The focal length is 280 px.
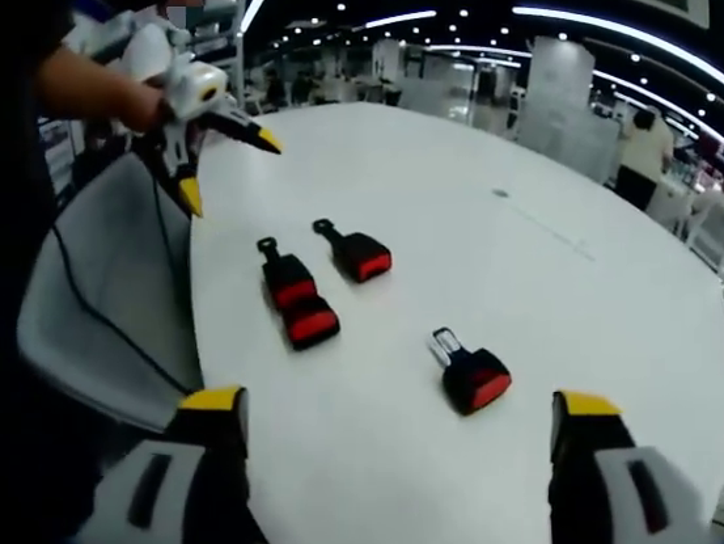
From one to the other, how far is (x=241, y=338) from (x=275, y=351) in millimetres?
45

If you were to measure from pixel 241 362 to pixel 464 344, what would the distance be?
0.230m

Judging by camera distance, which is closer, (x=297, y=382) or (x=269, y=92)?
(x=297, y=382)

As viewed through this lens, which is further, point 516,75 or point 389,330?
point 516,75

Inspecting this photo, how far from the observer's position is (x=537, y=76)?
2825mm

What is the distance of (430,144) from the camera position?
857mm

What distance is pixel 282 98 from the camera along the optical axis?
4534mm

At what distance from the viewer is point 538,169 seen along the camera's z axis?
0.763m

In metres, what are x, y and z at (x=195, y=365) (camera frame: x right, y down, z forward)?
(-0.195, 0.106, 0.266)

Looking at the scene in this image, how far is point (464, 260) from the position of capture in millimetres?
374

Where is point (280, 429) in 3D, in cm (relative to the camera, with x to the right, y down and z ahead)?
(-7.2, 13.3, 20.3)

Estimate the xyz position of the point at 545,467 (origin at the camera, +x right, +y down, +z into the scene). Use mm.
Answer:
(156, 174, 157)

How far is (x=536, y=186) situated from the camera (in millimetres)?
625

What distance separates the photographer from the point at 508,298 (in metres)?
0.316

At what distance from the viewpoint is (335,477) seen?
0.172 metres

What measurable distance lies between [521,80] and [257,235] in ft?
16.098

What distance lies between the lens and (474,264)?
0.369 m

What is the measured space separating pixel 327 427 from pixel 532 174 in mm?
866

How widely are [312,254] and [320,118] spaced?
120.5 centimetres

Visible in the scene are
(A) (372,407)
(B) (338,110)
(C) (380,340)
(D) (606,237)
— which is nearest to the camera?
(A) (372,407)

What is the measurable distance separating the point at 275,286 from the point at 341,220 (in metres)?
0.200

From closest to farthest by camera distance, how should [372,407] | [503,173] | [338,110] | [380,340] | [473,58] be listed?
[372,407] < [380,340] < [503,173] < [338,110] < [473,58]
